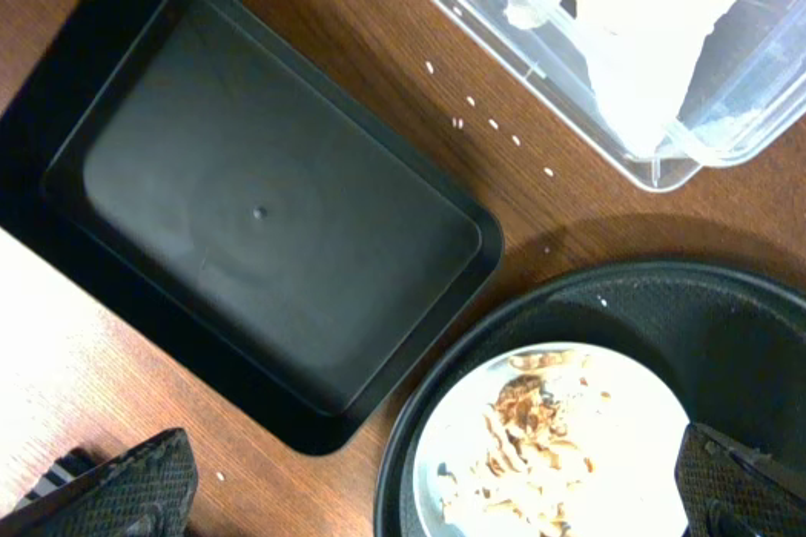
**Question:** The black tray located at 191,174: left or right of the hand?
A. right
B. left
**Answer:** B. left

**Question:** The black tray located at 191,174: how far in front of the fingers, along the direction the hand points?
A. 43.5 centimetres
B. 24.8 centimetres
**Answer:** B. 24.8 centimetres

